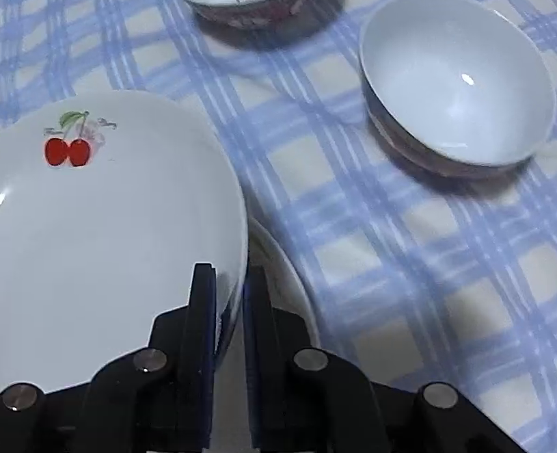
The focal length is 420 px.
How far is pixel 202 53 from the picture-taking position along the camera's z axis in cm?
25.5

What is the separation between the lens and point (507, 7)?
254mm

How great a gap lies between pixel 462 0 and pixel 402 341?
190 millimetres

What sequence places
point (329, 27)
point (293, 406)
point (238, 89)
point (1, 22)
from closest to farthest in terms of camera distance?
point (293, 406) < point (238, 89) < point (329, 27) < point (1, 22)

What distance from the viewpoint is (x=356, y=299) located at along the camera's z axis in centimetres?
20.7

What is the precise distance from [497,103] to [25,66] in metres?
0.35

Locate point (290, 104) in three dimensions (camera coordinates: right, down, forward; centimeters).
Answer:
(0.7, -6.8, 23.0)

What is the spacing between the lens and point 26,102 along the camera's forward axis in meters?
0.27

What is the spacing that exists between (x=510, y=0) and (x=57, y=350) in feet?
1.20

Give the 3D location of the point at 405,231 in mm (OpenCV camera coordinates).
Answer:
(64, 4, 206)

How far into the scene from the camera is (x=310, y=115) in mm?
227

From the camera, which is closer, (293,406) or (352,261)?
(293,406)

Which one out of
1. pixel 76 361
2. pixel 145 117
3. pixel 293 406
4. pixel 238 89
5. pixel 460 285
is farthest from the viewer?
pixel 238 89

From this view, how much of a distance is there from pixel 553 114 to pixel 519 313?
0.326ft

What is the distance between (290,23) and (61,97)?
17.3cm

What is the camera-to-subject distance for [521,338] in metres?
0.18

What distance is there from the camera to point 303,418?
0.07 metres

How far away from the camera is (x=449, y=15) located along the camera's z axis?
0.21 meters

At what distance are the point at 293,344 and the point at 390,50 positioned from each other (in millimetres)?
189

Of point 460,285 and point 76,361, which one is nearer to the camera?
point 76,361

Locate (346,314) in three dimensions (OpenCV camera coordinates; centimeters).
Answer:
(3.5, 4.4, 20.7)

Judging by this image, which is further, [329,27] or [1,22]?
[1,22]

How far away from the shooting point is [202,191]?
0.514ft
